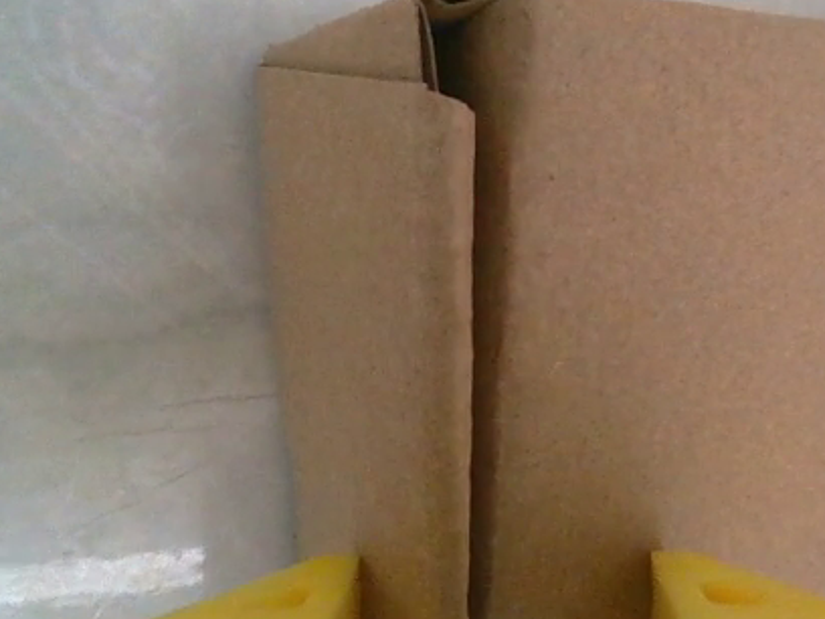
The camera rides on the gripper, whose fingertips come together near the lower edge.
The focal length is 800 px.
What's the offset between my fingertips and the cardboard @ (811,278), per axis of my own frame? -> right 1.6 inches, then up 1.1 inches, then forward 1.1 inches
